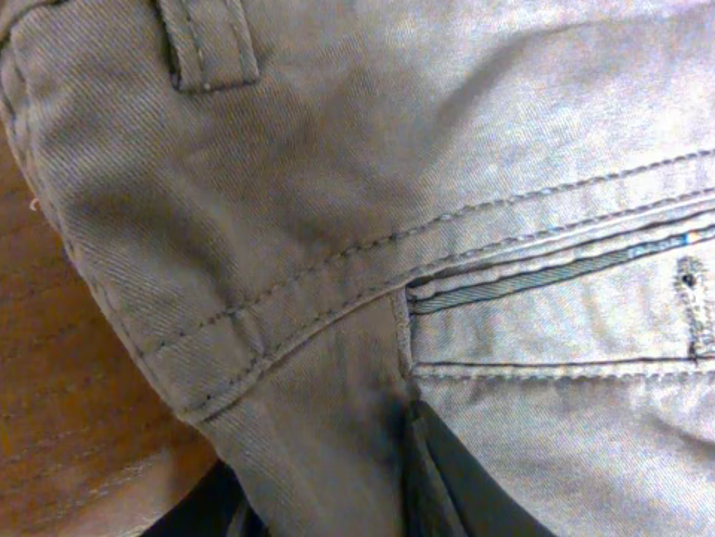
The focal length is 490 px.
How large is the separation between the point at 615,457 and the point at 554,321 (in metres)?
0.04

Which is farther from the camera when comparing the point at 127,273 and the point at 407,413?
the point at 407,413

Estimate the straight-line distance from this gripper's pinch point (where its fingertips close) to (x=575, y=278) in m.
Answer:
0.06

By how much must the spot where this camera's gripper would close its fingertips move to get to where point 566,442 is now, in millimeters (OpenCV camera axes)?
(50, 4, 15)

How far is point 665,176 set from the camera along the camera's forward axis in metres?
0.11

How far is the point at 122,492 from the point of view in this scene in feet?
0.30

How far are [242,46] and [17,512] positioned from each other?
89 millimetres

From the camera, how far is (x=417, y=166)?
0.09 m

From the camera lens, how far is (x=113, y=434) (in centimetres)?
9.1

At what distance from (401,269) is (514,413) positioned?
4.2 cm

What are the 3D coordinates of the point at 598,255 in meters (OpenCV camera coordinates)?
(0.053, -0.003, 0.108)

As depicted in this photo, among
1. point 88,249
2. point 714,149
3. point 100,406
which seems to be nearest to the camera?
point 88,249

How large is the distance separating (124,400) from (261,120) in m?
0.06

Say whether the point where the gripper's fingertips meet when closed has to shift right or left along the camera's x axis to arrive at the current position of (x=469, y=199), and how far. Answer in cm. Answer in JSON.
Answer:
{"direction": "right", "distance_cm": 2.6}

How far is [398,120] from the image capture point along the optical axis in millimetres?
89

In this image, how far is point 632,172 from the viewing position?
107 mm

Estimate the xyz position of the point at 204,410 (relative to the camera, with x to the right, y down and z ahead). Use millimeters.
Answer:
(-23, 21, 71)

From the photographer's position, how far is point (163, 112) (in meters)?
0.07

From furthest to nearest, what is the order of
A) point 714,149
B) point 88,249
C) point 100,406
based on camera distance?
point 714,149
point 100,406
point 88,249

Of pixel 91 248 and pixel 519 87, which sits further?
pixel 519 87

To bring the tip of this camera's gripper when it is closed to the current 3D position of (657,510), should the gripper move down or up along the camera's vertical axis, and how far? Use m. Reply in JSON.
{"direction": "down", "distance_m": 0.025}

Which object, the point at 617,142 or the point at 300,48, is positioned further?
the point at 617,142

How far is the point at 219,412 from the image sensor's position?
72 mm

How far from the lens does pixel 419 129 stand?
91 mm

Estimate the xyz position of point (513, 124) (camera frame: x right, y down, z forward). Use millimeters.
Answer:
(30, -28, 96)

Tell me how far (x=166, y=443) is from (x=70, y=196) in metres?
0.05

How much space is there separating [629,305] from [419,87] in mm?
68
